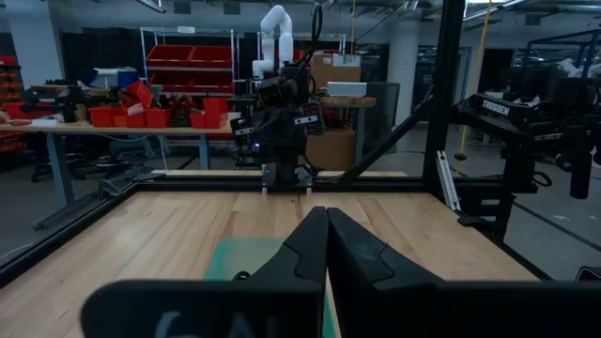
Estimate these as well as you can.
Q1. From the camera, how far is the surface at [214, 110]? Measure in cm.
A1. I'd estimate 218 cm.

Q2. Give the depth of the surface at [435, 201] relative to the camera. Measure in cm.
A2. Approximately 74 cm.

Q3. What's the distance from my viewpoint to the surface at [392, 207]? Measure in cm.
A3. 70 cm or so.

Q4. Guess how far the surface at [562, 234] is from the lens. Measure in cm.
A4. The surface at [562, 234] sits about 273 cm away.

Q5. Report the depth difference of the surface at [69, 165] with respect to the surface at [358, 119]. Measure in cm.
A5. The surface at [69, 165] is 60 cm farther back.

Q6. Let me check the distance from the surface at [392, 207] to the surface at [214, 110]. Measure in cm.
A6. approx 178 cm

